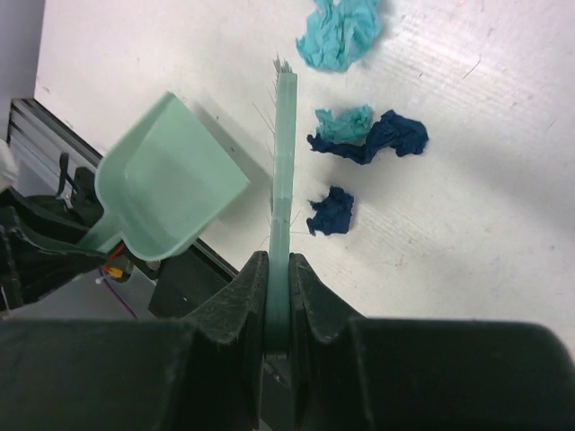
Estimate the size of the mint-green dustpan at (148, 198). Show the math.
Real size ≈ 15.7 cm
Edge pixels: (97, 250), (211, 136)
Size in pixels = √((211 - 97)² + (250 - 136)²) = 161 px
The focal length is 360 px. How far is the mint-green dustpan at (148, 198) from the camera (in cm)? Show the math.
Depth = focal length · real size / size in pixels = 360 · 15.7 / 161 = 35.1 cm
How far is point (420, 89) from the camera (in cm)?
28.3
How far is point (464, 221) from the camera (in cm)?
28.7
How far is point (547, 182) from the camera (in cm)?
25.5
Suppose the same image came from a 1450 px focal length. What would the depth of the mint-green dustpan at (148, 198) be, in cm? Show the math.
Depth = focal length · real size / size in pixels = 1450 · 15.7 / 161 = 141.4 cm
